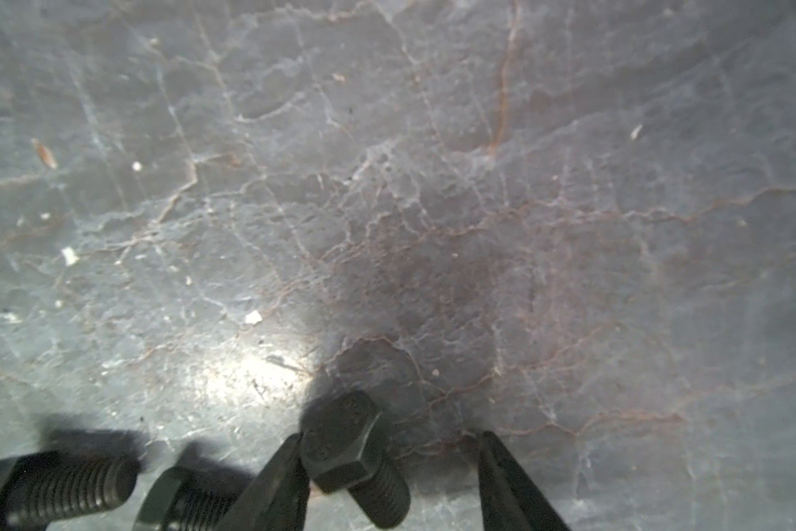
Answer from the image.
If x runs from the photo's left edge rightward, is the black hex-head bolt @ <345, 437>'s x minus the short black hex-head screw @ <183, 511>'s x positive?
yes
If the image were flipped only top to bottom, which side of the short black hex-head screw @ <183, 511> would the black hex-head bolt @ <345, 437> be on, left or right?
right
